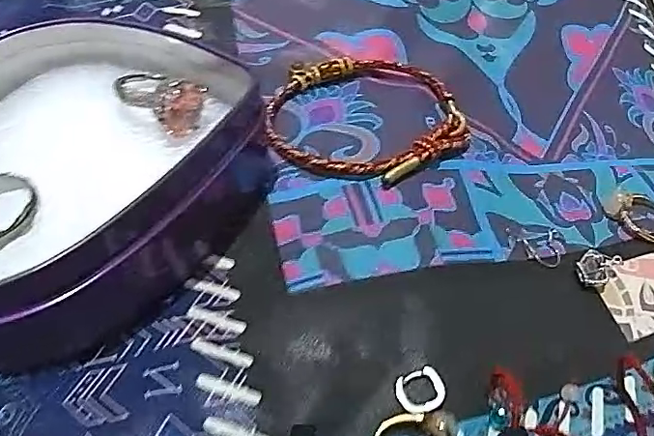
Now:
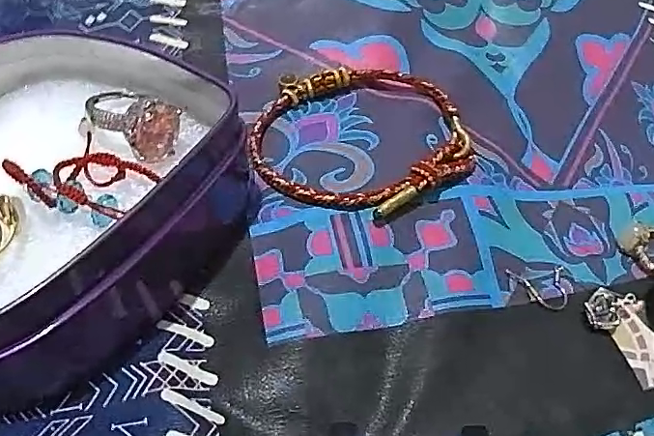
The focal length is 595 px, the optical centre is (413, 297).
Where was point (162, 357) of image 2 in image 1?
[192, 312]
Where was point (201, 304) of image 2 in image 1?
[225, 262]
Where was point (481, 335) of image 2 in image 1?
[485, 288]
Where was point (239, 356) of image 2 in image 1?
[264, 305]
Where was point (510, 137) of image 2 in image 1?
[501, 120]
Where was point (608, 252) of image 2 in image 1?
[595, 217]
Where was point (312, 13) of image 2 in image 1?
[316, 6]
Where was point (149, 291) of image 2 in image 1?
[176, 253]
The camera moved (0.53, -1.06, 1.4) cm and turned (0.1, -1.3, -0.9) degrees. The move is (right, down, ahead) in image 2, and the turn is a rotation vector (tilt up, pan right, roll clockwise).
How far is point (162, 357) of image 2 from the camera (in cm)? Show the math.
Same point in image 1: (192, 312)
Lens distortion: too large to triangulate
Depth ≈ 12.4 cm
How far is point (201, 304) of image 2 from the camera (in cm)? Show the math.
Same point in image 1: (225, 262)
Lens distortion: too large to triangulate
Depth ≈ 13.5 cm
